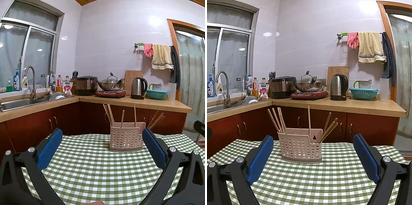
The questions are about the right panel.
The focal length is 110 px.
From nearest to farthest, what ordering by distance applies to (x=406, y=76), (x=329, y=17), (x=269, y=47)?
(x=406, y=76)
(x=329, y=17)
(x=269, y=47)

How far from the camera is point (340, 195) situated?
0.842ft

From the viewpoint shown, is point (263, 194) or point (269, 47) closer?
point (263, 194)

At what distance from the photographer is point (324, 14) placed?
1209mm

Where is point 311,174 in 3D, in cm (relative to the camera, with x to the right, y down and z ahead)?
(0.6, 28.2, 37.4)

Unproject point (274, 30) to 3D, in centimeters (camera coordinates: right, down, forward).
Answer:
(-63.4, -130.6, 166.2)

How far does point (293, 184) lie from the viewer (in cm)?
32.1

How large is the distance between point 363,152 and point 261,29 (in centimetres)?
200.2

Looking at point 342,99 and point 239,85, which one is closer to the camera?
point 342,99

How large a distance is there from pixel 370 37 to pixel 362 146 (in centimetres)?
125.8

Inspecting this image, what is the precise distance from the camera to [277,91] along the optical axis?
1.18m

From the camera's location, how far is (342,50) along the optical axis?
3.933 ft

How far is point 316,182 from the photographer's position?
12.97 inches

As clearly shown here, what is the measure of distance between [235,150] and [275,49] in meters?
1.73

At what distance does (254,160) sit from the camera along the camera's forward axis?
0.07 metres

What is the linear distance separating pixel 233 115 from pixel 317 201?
803 mm

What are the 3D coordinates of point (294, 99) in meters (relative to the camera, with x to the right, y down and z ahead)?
(-0.147, -0.032, 1.115)

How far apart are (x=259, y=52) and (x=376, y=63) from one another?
1.61 metres

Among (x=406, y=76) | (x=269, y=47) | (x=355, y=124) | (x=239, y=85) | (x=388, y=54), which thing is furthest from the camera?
(x=269, y=47)

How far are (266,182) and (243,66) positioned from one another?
1673 millimetres

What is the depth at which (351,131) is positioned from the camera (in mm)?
729

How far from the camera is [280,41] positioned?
167.3 centimetres

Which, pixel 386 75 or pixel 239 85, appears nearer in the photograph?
pixel 386 75
